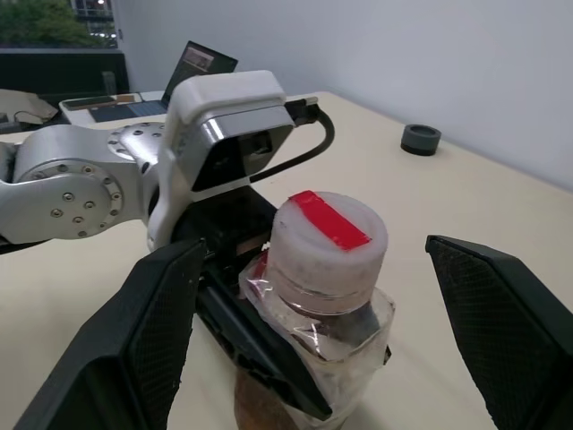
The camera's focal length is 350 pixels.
Q1. depth of pixel (485, 262)
[meters] A rough figure will do.
A1. 0.08 meters.

Q2. Please report the distance between the lens and pixel (160, 223). [meters] A rough figure will do.
A2. 0.19 meters.

Q3. Say the depth of pixel (46, 197). [meters] A rough figure will do.
A3. 0.20 meters.

Q4. How far would I have to move to get from pixel (160, 223) to pixel (252, 147) in a straight line? [meters] A rough figure will do.
A4. 0.07 meters.

Q5. So how far away from us is pixel (152, 378) in this picture? [meters] A rough figure will do.
A5. 0.07 meters.

Q6. What's the depth of pixel (252, 147) in this frame? [meters] A rough figure will do.
A6. 0.16 meters.

Q7. How far apart are pixel (152, 378) and pixel (485, 262) in real space, point to point? [meters] A rough figure will do.
A7. 0.07 meters.

Q8. How far is pixel (227, 113) from where the picture was taken? [meters] A rough figure will do.
A8. 0.14 meters.

